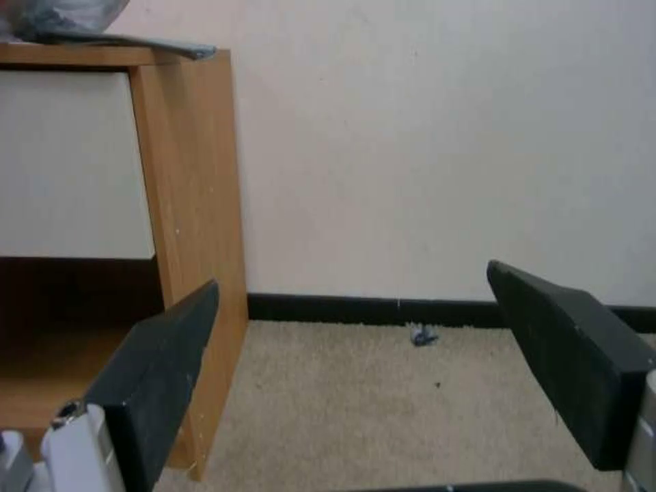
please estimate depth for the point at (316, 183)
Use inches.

27.8 inches

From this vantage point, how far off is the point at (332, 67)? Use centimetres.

63.3 centimetres

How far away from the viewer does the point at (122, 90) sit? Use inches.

12.7 inches

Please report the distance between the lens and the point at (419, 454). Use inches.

22.9 inches

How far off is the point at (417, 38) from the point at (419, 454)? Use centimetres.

56.8 centimetres

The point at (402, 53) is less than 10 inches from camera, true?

No

